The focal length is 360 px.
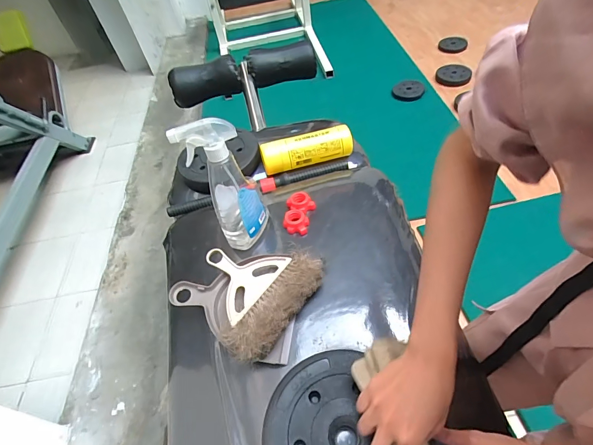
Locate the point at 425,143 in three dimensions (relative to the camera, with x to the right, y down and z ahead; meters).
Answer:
(0.708, -0.431, 1.969)

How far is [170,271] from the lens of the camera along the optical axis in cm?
66.3

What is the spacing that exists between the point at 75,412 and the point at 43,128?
1.624 m

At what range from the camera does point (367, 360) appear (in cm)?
41.1

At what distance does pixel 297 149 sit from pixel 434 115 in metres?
1.463

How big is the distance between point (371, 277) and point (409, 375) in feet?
0.651

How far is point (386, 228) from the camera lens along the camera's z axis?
0.616 meters

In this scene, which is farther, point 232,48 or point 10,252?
point 232,48

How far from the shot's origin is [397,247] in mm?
593

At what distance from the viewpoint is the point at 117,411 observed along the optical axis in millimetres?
1065

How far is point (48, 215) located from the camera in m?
2.063

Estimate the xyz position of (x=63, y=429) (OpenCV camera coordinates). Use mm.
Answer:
(-653, 580, 1011)

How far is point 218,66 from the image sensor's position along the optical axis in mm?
1188

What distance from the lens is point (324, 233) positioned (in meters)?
0.596

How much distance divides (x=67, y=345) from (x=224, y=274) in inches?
54.38

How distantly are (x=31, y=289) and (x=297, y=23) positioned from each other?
2316 millimetres

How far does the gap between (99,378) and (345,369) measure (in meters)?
1.025

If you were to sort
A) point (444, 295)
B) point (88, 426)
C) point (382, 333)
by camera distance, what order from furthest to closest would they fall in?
1. point (88, 426)
2. point (382, 333)
3. point (444, 295)

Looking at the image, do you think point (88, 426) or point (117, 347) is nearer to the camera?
point (88, 426)

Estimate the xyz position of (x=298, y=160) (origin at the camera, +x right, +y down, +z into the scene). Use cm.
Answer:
(0.6, -12.9, 75.0)

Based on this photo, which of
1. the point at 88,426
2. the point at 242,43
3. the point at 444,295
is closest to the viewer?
the point at 444,295

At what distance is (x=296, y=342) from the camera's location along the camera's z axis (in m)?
0.507

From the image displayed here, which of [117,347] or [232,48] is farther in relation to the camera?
[232,48]
